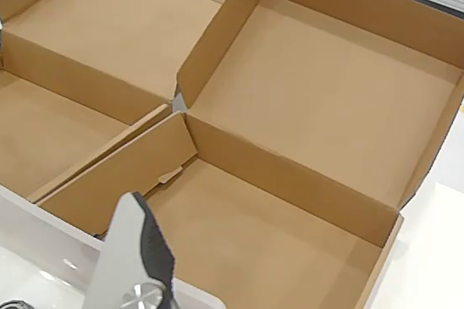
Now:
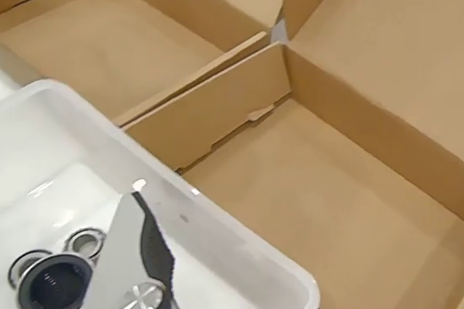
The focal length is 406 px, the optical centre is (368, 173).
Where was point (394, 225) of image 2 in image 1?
[302, 253]
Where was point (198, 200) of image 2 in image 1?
hidden
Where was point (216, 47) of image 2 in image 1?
[121, 123]
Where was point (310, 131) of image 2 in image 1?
[218, 185]
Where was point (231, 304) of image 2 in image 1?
out of view
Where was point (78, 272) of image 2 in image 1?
out of view
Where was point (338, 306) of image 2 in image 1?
out of view
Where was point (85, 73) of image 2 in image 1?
out of view
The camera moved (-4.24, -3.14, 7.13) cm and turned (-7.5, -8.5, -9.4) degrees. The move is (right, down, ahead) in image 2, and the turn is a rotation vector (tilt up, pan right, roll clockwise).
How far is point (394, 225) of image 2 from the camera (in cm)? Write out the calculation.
Match in image 1: (302, 253)
Lens distortion: small
Without the rotation = (302, 253) rotated by (7.5, 8.5, 9.4) degrees = (356, 192)
Disparity in x = 356 - 394 = -38 px
Pixels from centre = 356 - 368 = -12 px
Depth = (focal length * move right - pixels from centre * move ahead) / disparity = (406 * (-4.24) - (-12) * 7.13) / (-38) = (-1721.44 - (-85.56)) / (-38) = -1635.88 / (-38) = 43.0 cm
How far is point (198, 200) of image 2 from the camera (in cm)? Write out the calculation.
Match in image 1: hidden, so can't triangulate
Depth ≈ 29.7 cm
